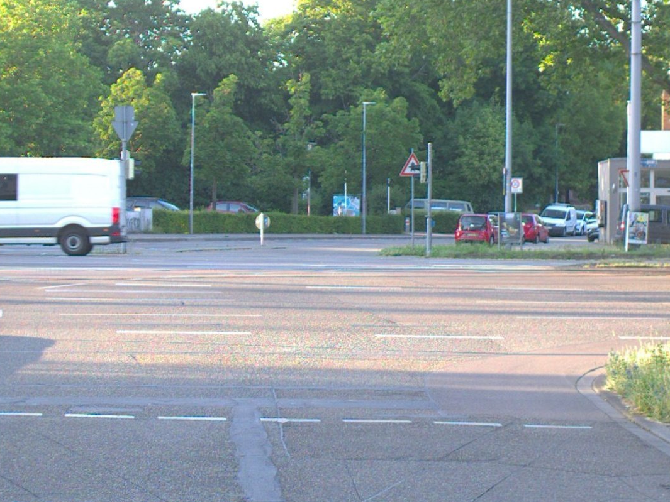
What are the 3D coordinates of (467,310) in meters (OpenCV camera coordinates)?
(1.82, 0.82, 29.55)

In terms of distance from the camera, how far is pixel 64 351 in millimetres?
22335

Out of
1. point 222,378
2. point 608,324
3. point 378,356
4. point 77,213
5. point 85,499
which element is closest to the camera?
point 85,499

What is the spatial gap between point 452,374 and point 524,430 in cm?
438

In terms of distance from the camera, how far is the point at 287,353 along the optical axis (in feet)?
74.6

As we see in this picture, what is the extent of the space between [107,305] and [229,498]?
17.7 m

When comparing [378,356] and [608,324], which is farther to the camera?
[608,324]

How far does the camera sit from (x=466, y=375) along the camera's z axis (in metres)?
20.6

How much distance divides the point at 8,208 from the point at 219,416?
40434 millimetres

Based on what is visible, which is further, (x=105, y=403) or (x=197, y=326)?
(x=197, y=326)

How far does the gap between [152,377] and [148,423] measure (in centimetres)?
370

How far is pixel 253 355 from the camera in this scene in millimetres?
22158

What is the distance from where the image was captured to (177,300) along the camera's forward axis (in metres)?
30.9

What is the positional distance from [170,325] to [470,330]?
3690 mm

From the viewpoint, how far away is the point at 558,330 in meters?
26.7

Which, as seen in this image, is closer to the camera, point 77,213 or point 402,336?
point 402,336

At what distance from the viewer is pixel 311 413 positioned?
54.8 ft

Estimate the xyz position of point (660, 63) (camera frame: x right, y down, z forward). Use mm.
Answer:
(9085, -5188, 60351)

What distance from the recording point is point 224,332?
25.2 m

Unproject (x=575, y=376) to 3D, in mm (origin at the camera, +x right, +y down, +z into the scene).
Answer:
(2302, 1192, 20663)

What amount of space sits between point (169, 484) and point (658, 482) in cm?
307

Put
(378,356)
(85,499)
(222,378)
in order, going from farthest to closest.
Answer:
(378,356) → (222,378) → (85,499)

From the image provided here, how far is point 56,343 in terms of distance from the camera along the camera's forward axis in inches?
913
